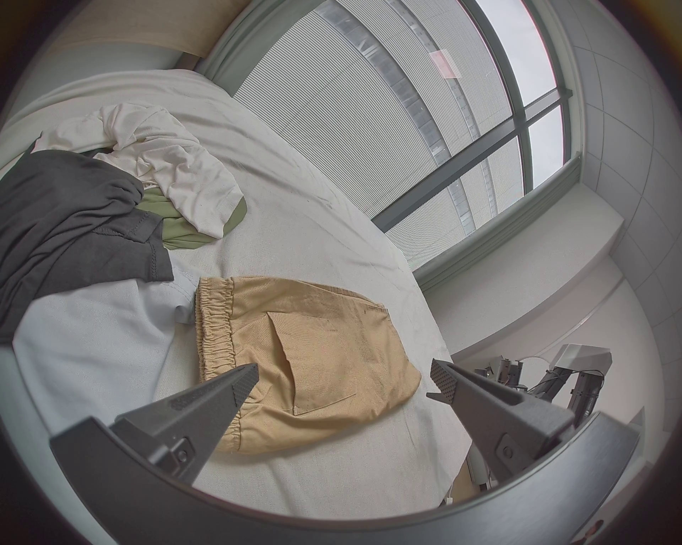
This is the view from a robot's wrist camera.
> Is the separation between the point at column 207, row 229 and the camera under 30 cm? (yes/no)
yes
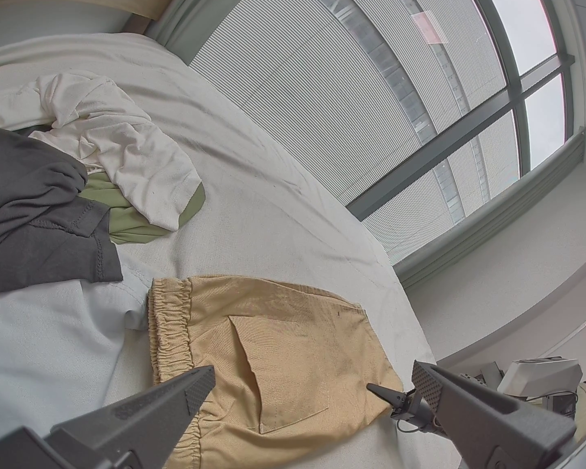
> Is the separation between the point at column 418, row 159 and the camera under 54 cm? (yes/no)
no
